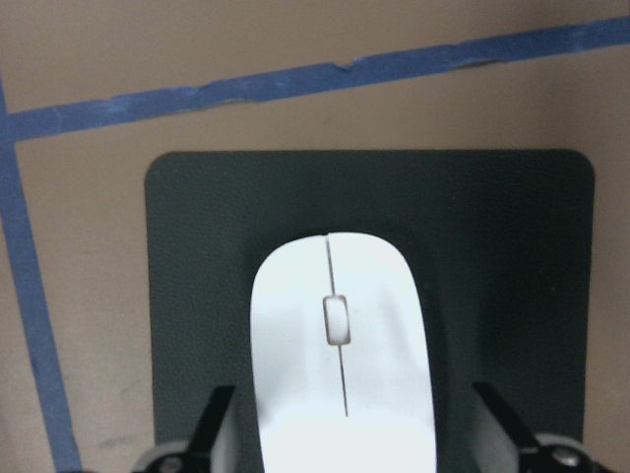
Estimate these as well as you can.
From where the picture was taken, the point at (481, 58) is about 166 mm away.
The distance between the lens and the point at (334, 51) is 164 mm.
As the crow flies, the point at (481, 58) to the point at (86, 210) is 154 mm.
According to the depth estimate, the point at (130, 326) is 168 mm from the camera.
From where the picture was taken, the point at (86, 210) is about 165 mm away.
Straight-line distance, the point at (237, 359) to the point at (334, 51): 118 mm.
